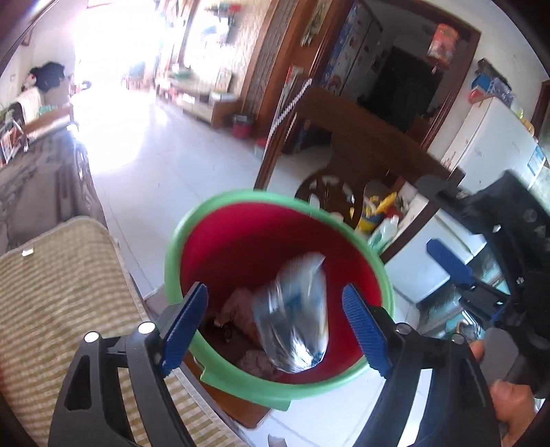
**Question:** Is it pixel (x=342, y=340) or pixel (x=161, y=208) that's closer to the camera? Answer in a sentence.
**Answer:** Of pixel (x=342, y=340) and pixel (x=161, y=208), the shallower in depth is pixel (x=342, y=340).

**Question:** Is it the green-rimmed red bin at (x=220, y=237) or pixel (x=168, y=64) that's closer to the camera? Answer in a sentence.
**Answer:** Of the green-rimmed red bin at (x=220, y=237) and pixel (x=168, y=64), the shallower in depth is the green-rimmed red bin at (x=220, y=237).

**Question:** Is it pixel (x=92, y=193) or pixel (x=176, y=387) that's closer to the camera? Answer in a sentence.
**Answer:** Of pixel (x=92, y=193) and pixel (x=176, y=387), the shallower in depth is pixel (x=176, y=387).

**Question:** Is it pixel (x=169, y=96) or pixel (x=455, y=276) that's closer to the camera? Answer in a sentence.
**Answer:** Of pixel (x=169, y=96) and pixel (x=455, y=276), the shallower in depth is pixel (x=455, y=276).

